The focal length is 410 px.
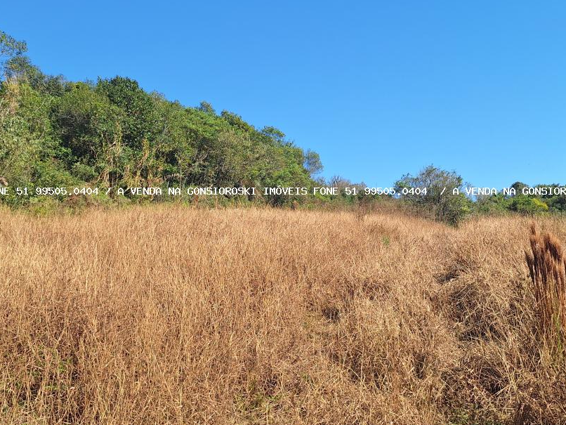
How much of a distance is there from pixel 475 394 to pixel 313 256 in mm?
3668

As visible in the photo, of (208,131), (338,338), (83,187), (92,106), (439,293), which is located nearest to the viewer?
(338,338)

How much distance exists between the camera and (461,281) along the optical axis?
5.93 metres

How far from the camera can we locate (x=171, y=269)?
4.98 m

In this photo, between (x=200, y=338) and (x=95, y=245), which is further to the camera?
(x=95, y=245)

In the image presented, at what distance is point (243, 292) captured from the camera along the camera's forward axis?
480 centimetres

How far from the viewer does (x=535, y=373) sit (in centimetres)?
329

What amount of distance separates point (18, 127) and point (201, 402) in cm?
1357

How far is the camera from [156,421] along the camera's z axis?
8.17 feet

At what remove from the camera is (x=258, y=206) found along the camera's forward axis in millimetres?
15383

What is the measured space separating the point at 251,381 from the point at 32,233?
4.93 metres

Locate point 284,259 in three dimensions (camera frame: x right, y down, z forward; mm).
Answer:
(2, 696, 6385)

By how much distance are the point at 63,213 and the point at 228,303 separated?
6.71m

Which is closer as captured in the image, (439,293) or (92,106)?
(439,293)

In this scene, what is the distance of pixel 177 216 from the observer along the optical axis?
9493 mm

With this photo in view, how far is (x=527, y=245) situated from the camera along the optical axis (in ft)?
23.7

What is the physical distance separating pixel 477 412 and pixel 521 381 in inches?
15.5

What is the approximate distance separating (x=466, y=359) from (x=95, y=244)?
15.6 feet

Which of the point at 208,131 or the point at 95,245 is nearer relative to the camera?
the point at 95,245

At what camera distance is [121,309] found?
3543mm

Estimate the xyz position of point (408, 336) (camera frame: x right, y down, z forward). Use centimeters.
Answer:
(118, 115, 404)

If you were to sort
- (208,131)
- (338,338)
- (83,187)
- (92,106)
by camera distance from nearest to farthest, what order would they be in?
1. (338,338)
2. (83,187)
3. (92,106)
4. (208,131)

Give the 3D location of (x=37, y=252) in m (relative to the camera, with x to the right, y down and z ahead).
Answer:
(-2.76, 0.44, 4.63)
